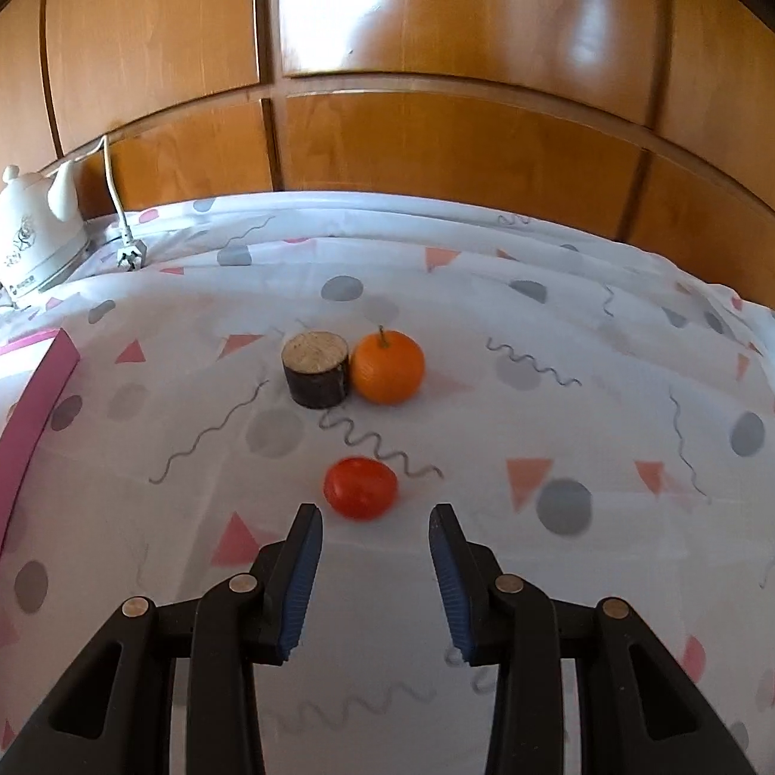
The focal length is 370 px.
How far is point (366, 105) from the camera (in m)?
0.261
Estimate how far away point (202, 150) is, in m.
0.309
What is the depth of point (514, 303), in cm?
24.2
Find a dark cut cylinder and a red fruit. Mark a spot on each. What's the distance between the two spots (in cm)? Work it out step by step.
Dark cut cylinder: at (315, 359), depth ≈ 18.3 cm
Red fruit: at (360, 488), depth ≈ 14.5 cm
Offset across the image ≈ 6.3 cm
Depth offset = 18.3 - 14.5 = 3.8 cm
Total distance = sqrt(offset across the image^2 + depth offset^2) = sqrt(6.3^2 + 3.8^2) = 7.4 cm
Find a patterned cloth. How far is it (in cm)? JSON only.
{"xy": [609, 421], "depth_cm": 19.1}
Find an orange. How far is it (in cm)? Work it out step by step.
Location: (387, 364)
Opposite edges: (352, 355), (422, 379)
Size in pixels = sqrt((422 - 352)^2 + (379 - 355)^2) = 74 px
Physical size ≈ 3.7 cm
Depth = focal length * physical size / size in pixels = 370 * 3.7 / 74 = 18.5 cm
